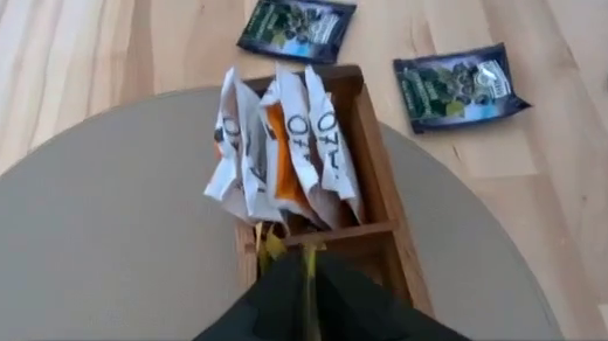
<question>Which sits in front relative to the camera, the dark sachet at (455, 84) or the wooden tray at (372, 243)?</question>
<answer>wooden tray</answer>
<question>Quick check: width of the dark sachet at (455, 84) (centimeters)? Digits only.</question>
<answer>7.0</answer>
